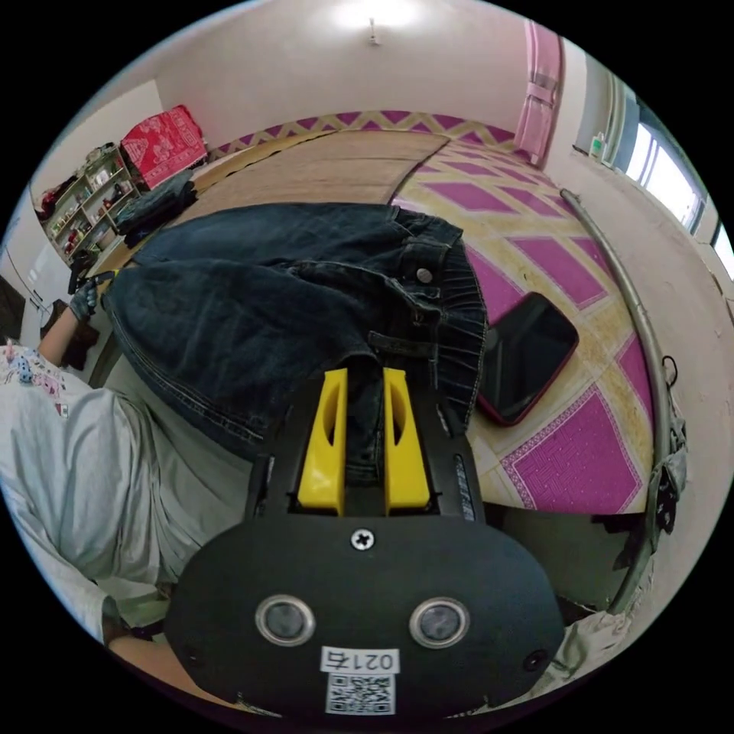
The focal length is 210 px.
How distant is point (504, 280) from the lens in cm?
32.3

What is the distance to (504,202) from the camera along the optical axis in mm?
487

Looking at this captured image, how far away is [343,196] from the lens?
1.555 feet

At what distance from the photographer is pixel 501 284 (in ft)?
1.044

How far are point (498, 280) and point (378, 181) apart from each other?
0.522 metres

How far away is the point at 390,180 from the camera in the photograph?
525 millimetres

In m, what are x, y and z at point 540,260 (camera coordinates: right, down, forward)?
(0.387, -0.256, 0.356)

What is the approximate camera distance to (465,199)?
479 millimetres

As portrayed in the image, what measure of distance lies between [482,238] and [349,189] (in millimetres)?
406

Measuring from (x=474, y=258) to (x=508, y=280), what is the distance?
0.079m

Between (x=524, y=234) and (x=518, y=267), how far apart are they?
0.625 feet

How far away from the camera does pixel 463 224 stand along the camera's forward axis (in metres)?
0.412

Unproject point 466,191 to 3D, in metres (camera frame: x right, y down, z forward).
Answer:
(0.313, -0.588, 0.507)

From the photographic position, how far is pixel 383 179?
0.529 meters

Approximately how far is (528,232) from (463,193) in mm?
247

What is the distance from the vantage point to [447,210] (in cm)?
44.3

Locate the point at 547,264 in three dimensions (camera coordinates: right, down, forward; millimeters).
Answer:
(401, -245, 350)
